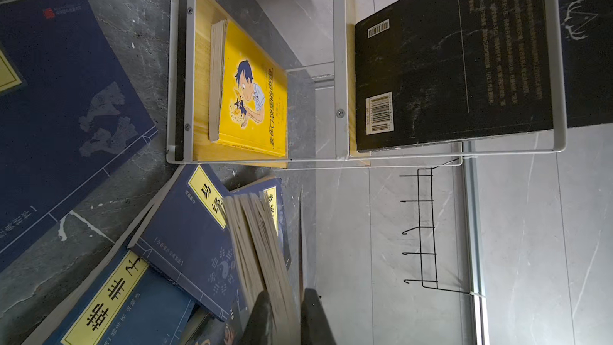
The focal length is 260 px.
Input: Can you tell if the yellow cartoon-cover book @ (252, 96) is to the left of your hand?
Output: Yes
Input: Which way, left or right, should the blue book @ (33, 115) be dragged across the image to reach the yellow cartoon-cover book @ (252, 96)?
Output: Right
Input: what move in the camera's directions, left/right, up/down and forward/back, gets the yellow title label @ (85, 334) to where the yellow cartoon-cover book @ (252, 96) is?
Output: Right 10.2 cm; up 21.5 cm; forward 19.1 cm
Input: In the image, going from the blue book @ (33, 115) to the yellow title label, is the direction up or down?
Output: Down
